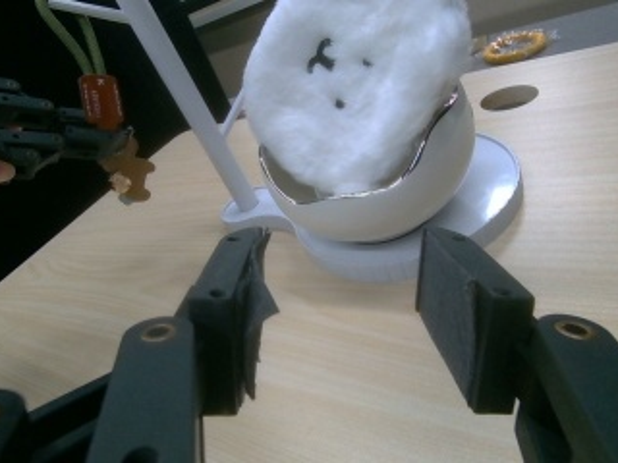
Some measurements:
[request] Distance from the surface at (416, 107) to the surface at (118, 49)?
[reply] Approximately 133.0cm.
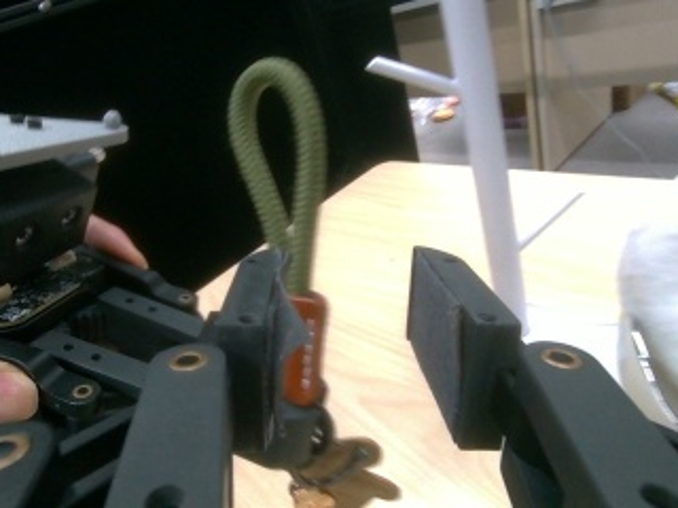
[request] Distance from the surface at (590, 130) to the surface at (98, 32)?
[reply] Approximately 189.3cm.
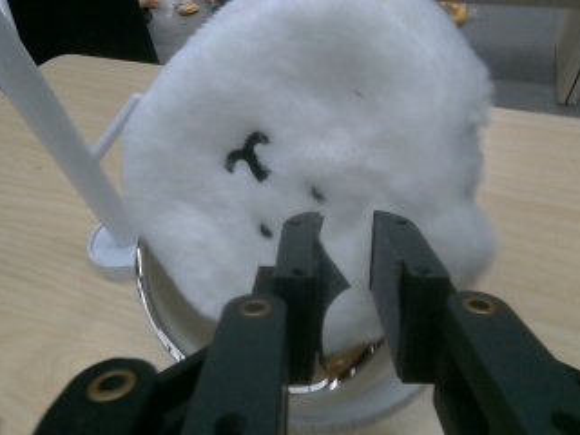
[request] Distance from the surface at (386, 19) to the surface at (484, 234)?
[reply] Approximately 6.8cm.
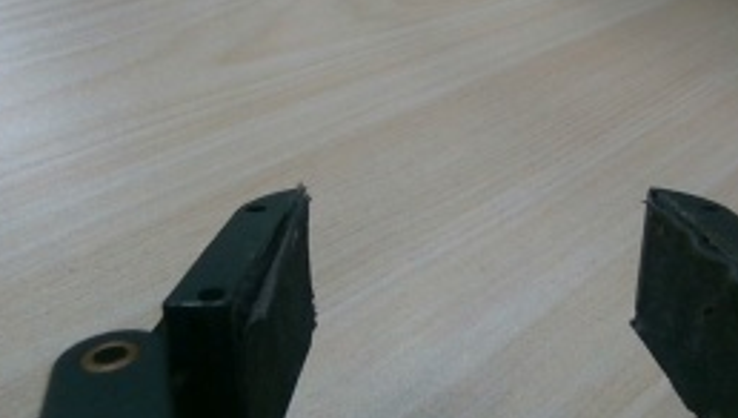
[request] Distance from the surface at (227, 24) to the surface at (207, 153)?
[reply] Approximately 6.8cm.
